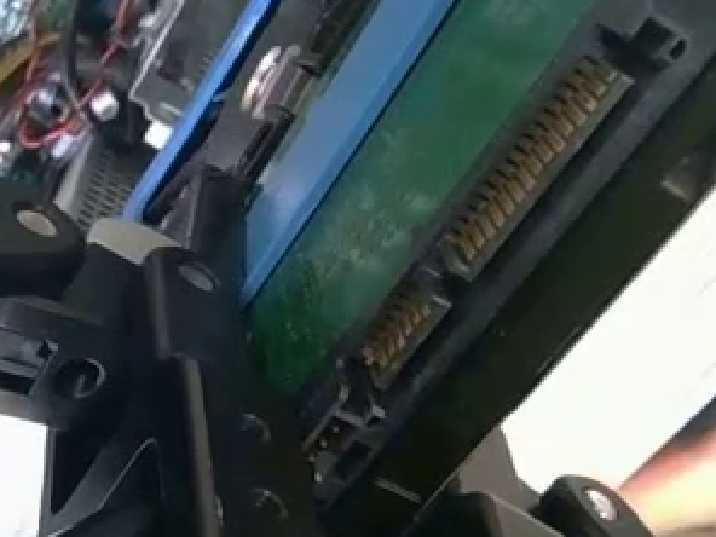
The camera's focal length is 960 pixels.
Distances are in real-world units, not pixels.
distance from the point at column 482, row 39 to the point at column 584, row 100 is roughly 1.9 centimeters
Measured in 3D, the distance from the point at column 482, row 318 to the point at column 172, row 262 is 3.7 centimeters.
The photo places the point at column 584, row 100 at a depth of 9.6 centimeters.
In the real scene, the point at column 165, row 56 and the point at column 661, row 320 are separated by 32.5 centimeters, point to point.
The point at column 318, row 526 has a depth from the camera of 8.3 centimeters.
The distance between the camera and the point at column 165, row 56 comes out to 27.1 centimeters.
The camera's distance to the point at column 661, row 320 is greater than its distance to the point at column 482, row 39 by 39.5 centimeters.
